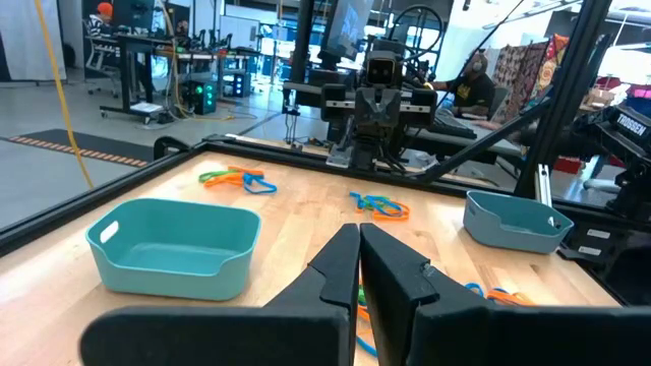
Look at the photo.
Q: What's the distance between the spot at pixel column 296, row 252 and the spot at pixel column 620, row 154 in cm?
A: 71.3cm
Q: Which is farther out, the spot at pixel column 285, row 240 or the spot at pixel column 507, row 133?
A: the spot at pixel column 507, row 133
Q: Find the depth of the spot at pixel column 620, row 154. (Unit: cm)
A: 67.7cm
